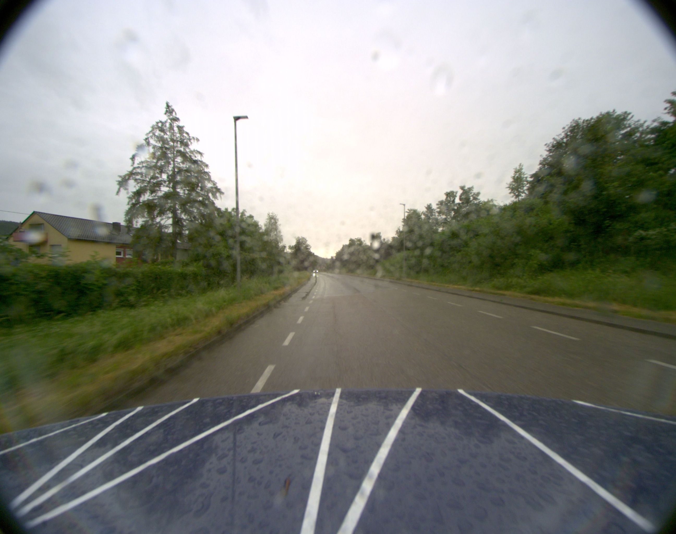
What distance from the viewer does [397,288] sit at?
17.4 metres

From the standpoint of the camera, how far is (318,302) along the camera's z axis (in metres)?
11.5

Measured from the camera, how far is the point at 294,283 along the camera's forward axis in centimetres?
2142

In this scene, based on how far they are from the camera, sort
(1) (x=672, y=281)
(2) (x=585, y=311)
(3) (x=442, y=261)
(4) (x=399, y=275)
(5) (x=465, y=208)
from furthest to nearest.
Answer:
(5) (x=465, y=208), (4) (x=399, y=275), (3) (x=442, y=261), (1) (x=672, y=281), (2) (x=585, y=311)

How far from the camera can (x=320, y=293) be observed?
15.7 m

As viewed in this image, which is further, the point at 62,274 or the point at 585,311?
the point at 585,311

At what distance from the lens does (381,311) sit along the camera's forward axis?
8.72 metres

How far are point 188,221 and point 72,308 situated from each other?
1068 cm

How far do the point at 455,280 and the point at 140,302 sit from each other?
57.9 ft

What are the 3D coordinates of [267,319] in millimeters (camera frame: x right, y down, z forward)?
(-2512, 1734, 8267)

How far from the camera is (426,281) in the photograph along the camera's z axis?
65.2 feet

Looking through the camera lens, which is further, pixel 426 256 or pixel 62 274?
pixel 426 256

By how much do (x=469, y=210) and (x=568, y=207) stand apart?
21606 millimetres

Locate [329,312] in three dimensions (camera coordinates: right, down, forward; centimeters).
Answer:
(-38, 164, 906)

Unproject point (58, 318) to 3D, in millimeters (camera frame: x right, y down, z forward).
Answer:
(-7795, 1356, 6588)

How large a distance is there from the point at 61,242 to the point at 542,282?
44.3 meters

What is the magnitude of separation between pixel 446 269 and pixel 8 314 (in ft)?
74.4

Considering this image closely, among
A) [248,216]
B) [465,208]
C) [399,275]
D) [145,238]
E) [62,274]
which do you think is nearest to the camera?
[62,274]

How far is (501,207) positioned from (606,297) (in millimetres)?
15232

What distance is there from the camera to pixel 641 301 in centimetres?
683

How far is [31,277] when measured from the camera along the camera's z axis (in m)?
5.86

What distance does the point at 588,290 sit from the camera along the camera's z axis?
8699 mm
